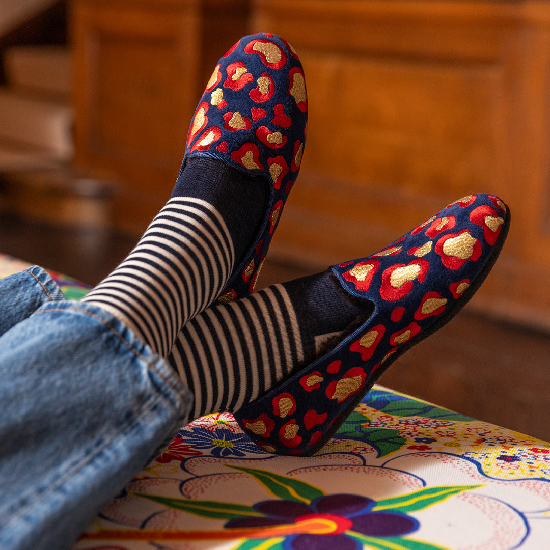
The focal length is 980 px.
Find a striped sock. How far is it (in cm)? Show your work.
Position in the image: (260, 341)
Endpoints: (183, 380), (346, 298)
Size in the image = sqrt((346 - 183)^2 + (380 - 298)^2) = 182 px
True size: about 14.0 cm
Depth = focal length * true size / size in the image = 980 * 14.0 / 182 = 75.4 cm
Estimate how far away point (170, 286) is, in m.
0.68
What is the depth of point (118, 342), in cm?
61.2
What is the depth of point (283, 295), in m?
0.77
